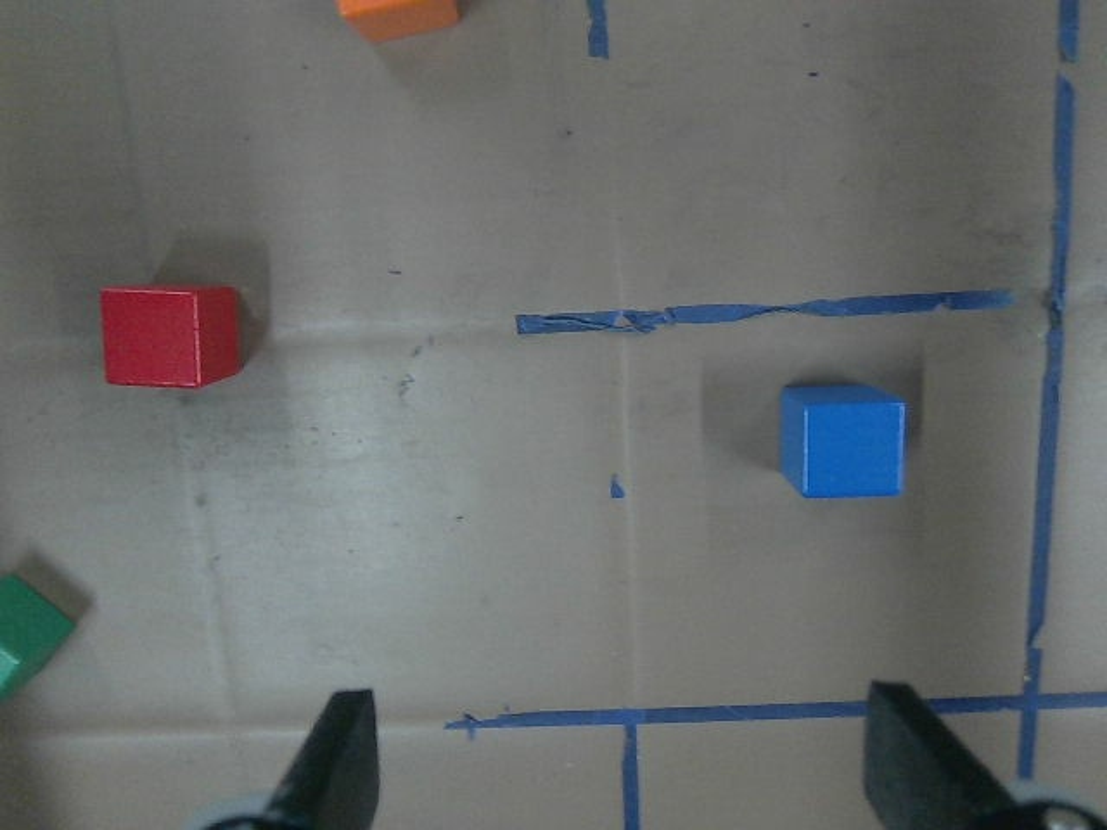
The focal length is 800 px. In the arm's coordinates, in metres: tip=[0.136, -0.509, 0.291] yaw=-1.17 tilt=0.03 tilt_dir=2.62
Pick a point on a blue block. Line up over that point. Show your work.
Blue block: pixel (843, 433)
Where the gripper would land: (594, 448)
Error right in the picture ≈ 0.121 m
Error up in the picture ≈ 0.015 m
Picture right, in the arm's axes = (cos(yaw), sin(yaw)) = (cos(-1.17), sin(-1.17)) = (0.390, -0.921)
Picture up, in the arm's axes = (-sin(yaw), cos(yaw)) = (0.921, 0.390)
Move = error right × picture right + error up × picture up = 0.121 × (0.390, -0.921) + 0.015 × (0.921, 0.390) = (0.061, -0.106) m
New position = tip + move = (0.136, -0.509) + (0.061, -0.106) = (0.197, -0.615) m
Distance to move = √(0.061² + (-0.106)²) = 0.122 m
Lined up to begin with (within 0.02 m)? 0.122 ≥ 0.02, so no
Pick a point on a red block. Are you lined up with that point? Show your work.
Red block: pixel (170, 336)
Where the gripper would land: (594, 448)
Error right in the picture ≈ -0.209 m
Error up in the picture ≈ 0.069 m
Picture right, in the arm's axes = (cos(yaw), sin(yaw)) = (cos(-1.17), sin(-1.17)) = (0.390, -0.921)
Picture up, in the arm's axes = (-sin(yaw), cos(yaw)) = (0.921, 0.390)
Move = error right × picture right + error up × picture up = -0.209 × (0.390, -0.921) + 0.069 × (0.921, 0.390) = (-0.018, 0.219) m
New position = tip + move = (0.136, -0.509) + (-0.018, 0.219) = (0.118, -0.290) m
Distance to move = √((-0.018)² + 0.219²) = 0.220 m
Lined up (within 0.02 m)? 0.220 ≥ 0.02, so no
